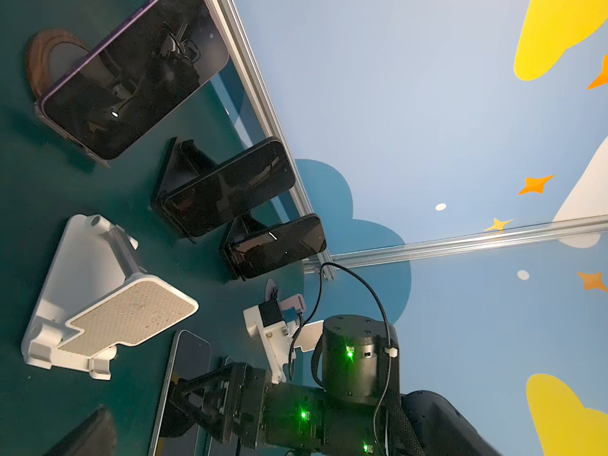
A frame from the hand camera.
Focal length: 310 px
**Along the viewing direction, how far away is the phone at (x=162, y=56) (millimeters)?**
230

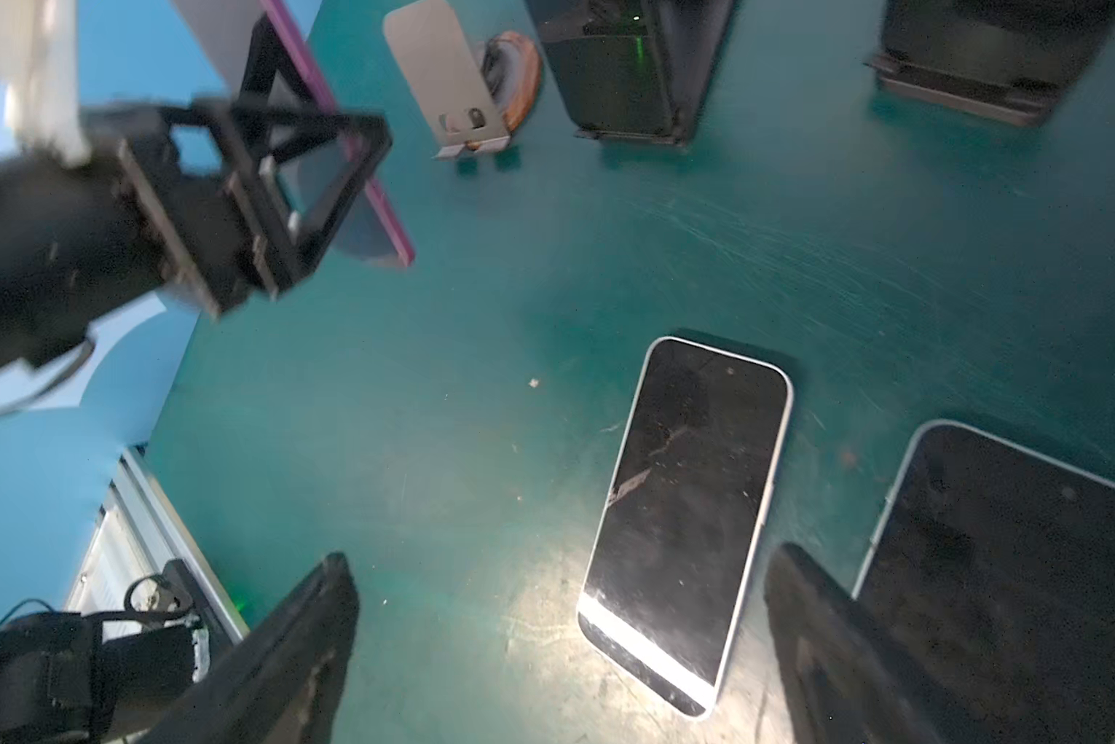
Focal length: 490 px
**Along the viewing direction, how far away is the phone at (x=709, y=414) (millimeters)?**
239

